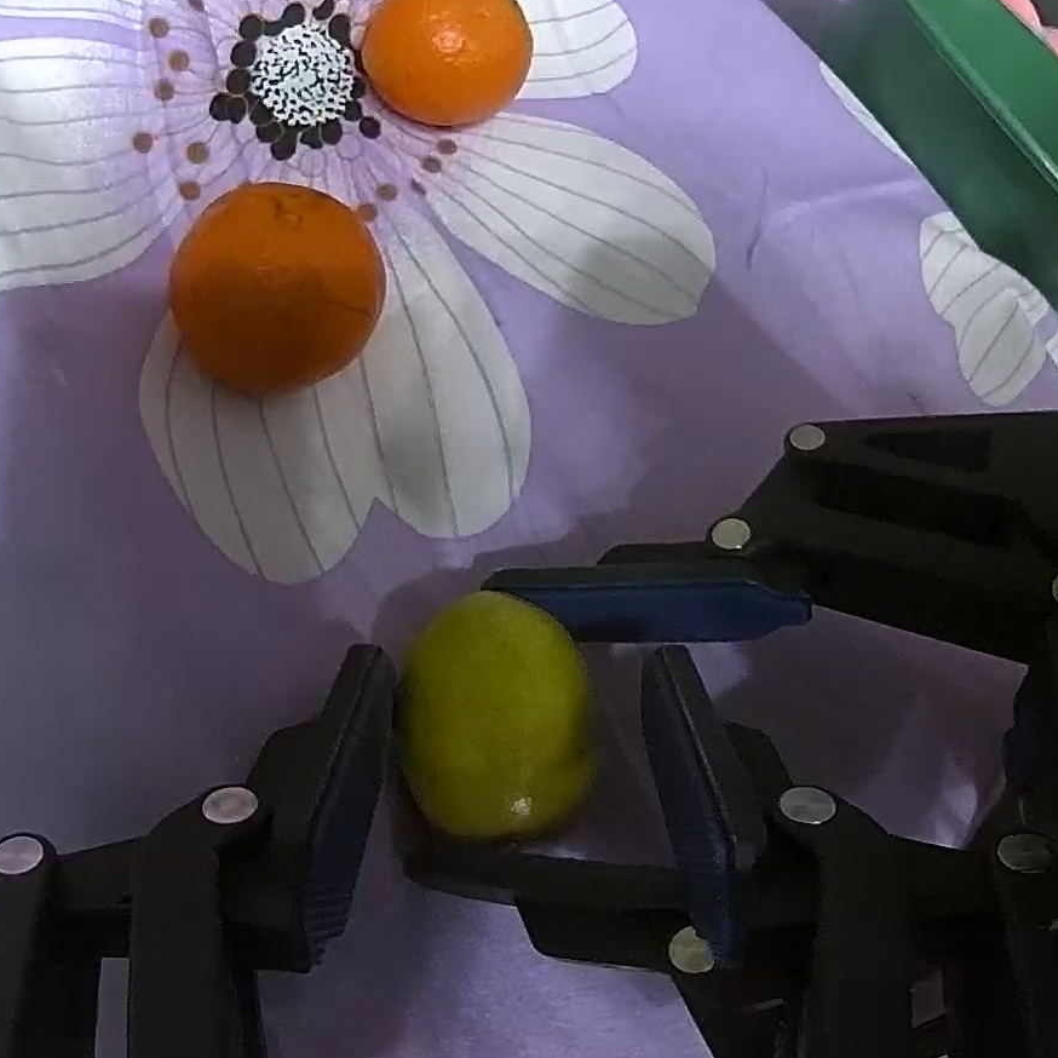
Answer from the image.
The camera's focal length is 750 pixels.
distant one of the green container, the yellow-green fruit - the green container
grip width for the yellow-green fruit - 3.0 cm
